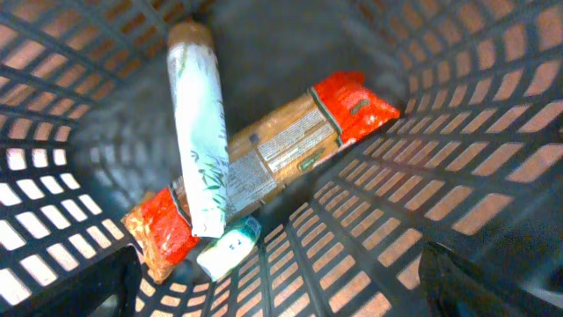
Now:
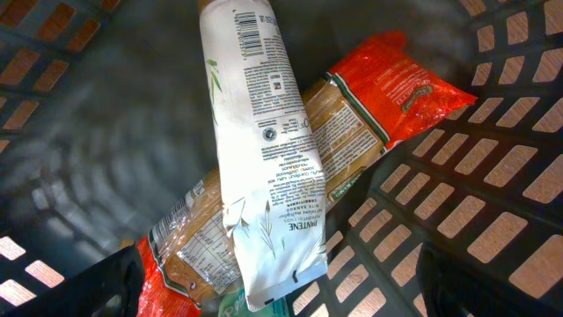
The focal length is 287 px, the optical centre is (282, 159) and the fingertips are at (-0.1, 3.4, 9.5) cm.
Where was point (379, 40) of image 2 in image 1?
[345, 74]
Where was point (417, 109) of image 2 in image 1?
[363, 116]
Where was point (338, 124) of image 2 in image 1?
[309, 120]
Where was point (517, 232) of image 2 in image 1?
[437, 189]
